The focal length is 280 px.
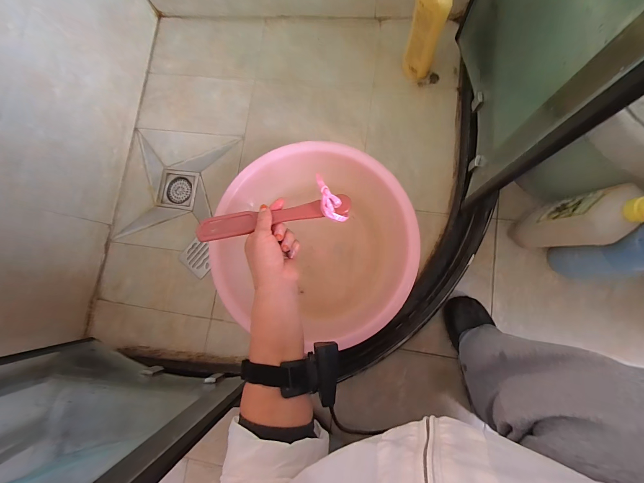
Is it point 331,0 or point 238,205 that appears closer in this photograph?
point 238,205

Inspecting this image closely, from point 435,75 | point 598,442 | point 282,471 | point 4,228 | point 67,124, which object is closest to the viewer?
point 598,442

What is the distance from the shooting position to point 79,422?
1.980 feet

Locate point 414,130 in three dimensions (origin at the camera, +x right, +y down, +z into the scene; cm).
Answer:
(21.5, -25.8, 65.2)

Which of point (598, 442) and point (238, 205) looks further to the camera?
point (238, 205)

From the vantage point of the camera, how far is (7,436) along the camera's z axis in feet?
1.631

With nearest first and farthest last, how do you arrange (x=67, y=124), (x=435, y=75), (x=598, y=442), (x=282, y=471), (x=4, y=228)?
(x=598, y=442) → (x=282, y=471) → (x=4, y=228) → (x=67, y=124) → (x=435, y=75)

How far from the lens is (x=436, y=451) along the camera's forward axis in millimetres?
189

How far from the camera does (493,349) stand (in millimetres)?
417

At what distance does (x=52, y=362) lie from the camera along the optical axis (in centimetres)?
56.6

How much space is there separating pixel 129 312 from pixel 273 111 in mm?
597

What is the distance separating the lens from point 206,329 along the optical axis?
632 millimetres

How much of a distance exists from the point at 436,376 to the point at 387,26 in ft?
2.631

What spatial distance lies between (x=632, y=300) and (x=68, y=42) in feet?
3.899

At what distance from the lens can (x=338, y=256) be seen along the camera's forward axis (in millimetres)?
635

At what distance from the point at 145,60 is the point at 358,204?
0.634m

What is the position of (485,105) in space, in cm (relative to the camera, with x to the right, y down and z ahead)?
(31.9, -26.5, 54.7)

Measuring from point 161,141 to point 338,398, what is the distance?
0.719m

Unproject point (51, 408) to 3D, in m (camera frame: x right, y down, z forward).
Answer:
(-0.531, 0.328, 0.552)

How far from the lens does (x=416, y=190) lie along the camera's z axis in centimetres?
63.1

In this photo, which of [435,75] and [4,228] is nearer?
[4,228]

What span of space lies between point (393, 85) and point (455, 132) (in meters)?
0.184

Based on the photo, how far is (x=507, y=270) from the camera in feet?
1.930
